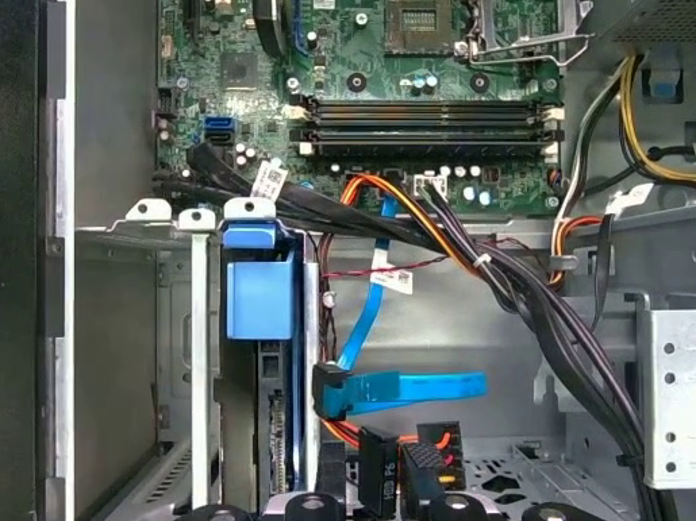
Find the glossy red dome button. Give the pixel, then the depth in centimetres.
I don't see any glossy red dome button in this image.

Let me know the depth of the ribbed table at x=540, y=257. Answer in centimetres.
I can't tell, because I don't see any ribbed table.

